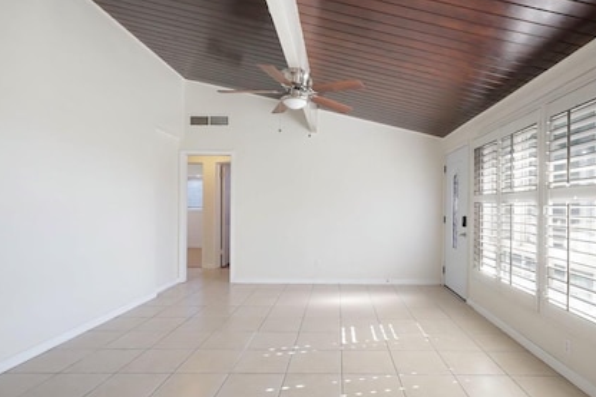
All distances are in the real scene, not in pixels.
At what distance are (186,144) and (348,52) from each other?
12.3ft

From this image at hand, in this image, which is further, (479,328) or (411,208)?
(411,208)

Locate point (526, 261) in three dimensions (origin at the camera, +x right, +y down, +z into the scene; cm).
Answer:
(218, 60, 363)

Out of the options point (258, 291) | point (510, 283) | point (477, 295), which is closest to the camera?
point (510, 283)

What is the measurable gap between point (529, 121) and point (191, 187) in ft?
28.0

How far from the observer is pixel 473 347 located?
3637 mm

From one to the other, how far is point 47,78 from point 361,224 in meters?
4.65

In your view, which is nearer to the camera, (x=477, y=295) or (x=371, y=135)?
(x=477, y=295)

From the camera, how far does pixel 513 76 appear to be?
3.62 meters

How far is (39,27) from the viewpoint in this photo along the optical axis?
3747 millimetres

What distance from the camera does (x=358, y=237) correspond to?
22.2 feet

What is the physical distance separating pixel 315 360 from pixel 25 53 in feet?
11.5

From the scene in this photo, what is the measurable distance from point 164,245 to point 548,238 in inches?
205

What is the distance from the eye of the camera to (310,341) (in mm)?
3920

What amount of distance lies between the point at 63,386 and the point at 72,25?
325 centimetres

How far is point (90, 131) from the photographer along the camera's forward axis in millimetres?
4470

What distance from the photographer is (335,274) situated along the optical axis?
6809mm

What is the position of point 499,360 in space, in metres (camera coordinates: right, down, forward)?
(1.75, 1.40, 3.31)

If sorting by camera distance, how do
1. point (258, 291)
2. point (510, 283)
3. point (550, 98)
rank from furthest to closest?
point (258, 291) > point (510, 283) > point (550, 98)

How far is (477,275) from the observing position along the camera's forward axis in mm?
4952

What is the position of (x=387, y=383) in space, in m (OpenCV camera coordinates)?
(0.68, 1.39, 2.94)

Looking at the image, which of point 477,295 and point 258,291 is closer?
point 477,295

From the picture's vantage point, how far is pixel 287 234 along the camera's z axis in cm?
686
